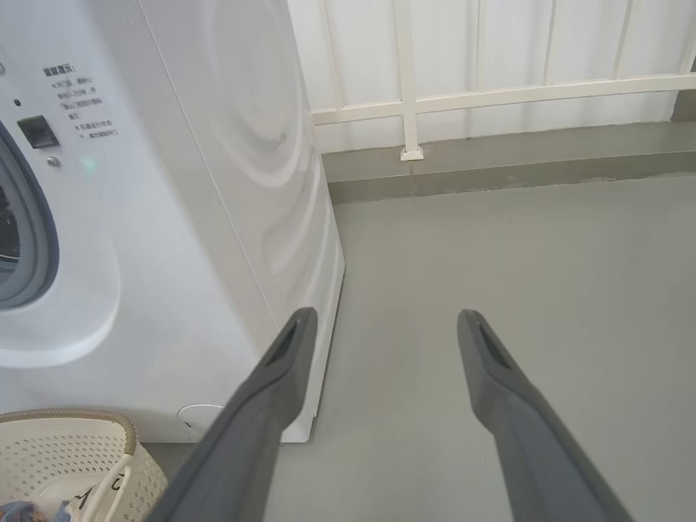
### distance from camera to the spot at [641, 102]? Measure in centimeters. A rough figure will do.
~95 cm

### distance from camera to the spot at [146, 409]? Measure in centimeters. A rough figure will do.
~45 cm

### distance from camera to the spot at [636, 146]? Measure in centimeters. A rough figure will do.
~89 cm

